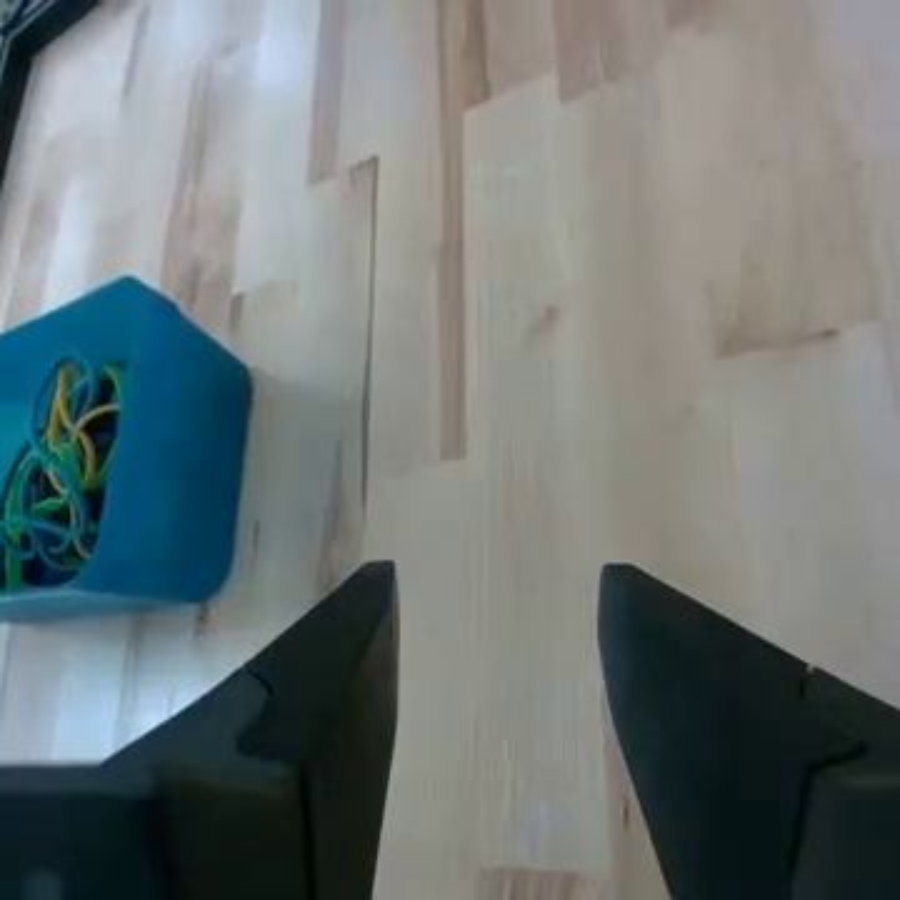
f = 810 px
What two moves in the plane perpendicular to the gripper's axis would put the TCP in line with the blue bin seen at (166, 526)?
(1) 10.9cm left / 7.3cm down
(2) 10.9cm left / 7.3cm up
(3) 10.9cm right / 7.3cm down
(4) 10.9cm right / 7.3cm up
(1)
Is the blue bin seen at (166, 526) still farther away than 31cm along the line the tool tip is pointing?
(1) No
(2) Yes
(1)
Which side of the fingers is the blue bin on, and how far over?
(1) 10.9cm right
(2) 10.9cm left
(2)
